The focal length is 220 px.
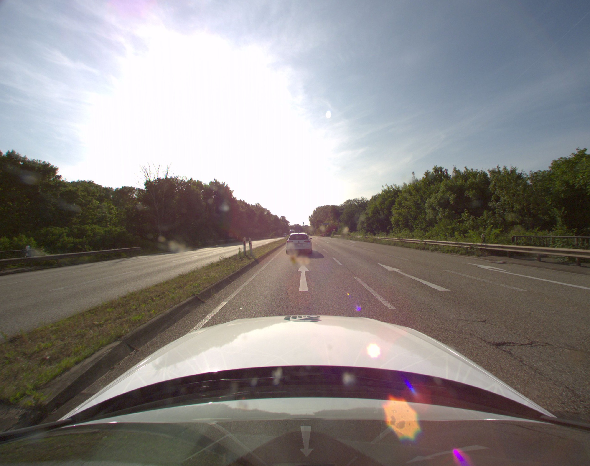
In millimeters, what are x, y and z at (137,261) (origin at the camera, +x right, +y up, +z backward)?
(-10853, -1972, -14860)

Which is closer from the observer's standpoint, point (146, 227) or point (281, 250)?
point (281, 250)

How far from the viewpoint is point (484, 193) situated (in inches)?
743

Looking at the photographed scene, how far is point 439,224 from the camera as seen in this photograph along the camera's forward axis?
60.6 feet

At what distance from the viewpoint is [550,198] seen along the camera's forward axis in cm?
1240

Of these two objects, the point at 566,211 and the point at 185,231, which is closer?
the point at 566,211

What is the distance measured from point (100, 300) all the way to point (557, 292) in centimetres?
1073

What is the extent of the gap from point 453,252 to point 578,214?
5852mm

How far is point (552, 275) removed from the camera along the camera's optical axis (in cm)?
717

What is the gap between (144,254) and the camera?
21327 mm

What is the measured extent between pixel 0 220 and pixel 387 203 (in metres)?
38.7

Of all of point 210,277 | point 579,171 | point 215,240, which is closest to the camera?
point 210,277

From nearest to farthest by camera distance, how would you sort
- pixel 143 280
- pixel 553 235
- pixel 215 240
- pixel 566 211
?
pixel 143 280 → pixel 553 235 → pixel 566 211 → pixel 215 240

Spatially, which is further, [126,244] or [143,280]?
[126,244]

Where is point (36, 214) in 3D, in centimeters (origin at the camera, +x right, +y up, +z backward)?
(-2307, 146, -1939)

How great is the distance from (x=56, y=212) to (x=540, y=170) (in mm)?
39924

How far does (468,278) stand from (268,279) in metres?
6.32

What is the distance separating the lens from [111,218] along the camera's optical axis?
31860 mm

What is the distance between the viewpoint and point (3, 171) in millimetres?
19717

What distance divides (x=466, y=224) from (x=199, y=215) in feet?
122

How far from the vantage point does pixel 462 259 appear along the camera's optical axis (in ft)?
37.3

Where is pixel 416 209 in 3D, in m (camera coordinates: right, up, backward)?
(12.93, 2.42, -24.24)

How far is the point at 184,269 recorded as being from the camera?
9628 millimetres
